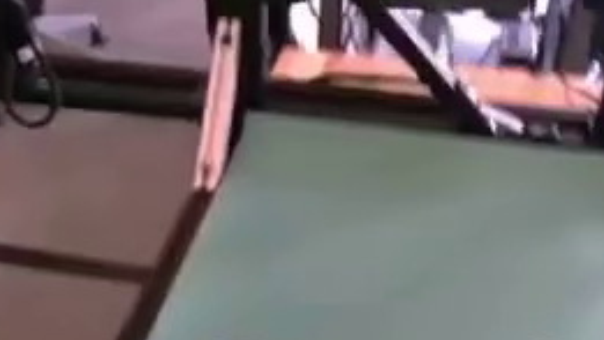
The distance between the lens and the point at x=496, y=128 is 0.72 metres.
The point at x=59, y=250 lies at roughly 1.82 metres from the camera.
The depth at the point at x=156, y=156 is 2.19 metres.
From the lens, the point at x=100, y=181 is about 2.07 metres away.
Comparing the point at x=501, y=216 with the point at x=193, y=45, the nearer to the camera is the point at x=501, y=216.
